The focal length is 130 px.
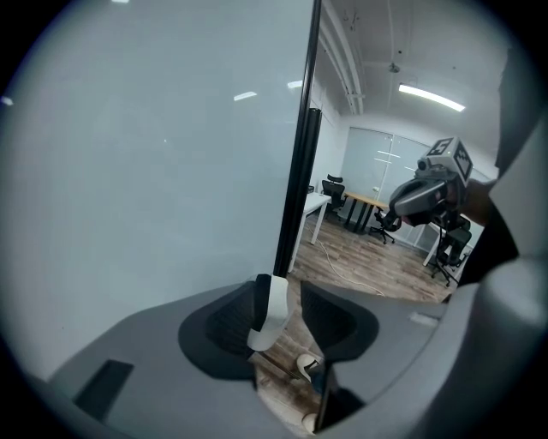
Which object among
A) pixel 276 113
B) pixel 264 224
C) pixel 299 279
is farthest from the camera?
pixel 299 279

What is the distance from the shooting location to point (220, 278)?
115mm

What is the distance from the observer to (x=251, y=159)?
9.9 cm

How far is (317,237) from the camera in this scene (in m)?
2.149

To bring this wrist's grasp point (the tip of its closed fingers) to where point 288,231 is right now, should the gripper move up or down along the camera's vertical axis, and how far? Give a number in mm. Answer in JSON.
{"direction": "up", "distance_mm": 33}

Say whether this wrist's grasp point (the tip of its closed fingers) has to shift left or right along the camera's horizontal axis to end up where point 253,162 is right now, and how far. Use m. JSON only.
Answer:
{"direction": "left", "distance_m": 0.027}

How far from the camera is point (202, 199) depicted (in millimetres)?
77

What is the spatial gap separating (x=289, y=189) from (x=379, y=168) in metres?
3.658

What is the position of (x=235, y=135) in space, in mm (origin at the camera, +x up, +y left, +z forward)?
(58, 28, 79)

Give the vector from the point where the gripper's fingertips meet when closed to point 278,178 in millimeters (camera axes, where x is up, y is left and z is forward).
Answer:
(98, 5, 31)

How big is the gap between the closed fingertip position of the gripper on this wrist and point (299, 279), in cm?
136.5

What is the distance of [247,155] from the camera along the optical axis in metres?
0.094

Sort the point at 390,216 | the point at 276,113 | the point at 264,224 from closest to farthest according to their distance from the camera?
the point at 276,113
the point at 264,224
the point at 390,216

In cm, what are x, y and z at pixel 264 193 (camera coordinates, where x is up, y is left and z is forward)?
(2.5, 1.2, 12.8)

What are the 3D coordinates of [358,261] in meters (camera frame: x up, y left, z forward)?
(-0.646, -1.248, 1.713)

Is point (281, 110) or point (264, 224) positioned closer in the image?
point (281, 110)

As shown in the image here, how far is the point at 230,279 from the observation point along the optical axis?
0.423 feet

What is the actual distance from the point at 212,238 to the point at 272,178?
83mm

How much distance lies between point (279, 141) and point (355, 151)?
3.723m

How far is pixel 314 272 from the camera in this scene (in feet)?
4.720

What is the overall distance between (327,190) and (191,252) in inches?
121.56

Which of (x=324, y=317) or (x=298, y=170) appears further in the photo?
(x=298, y=170)

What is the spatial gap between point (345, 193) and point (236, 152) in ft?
9.959

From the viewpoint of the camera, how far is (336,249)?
1931 mm

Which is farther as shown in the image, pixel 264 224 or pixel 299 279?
pixel 299 279

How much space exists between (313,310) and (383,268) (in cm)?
234.0

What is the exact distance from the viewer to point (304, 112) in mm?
129
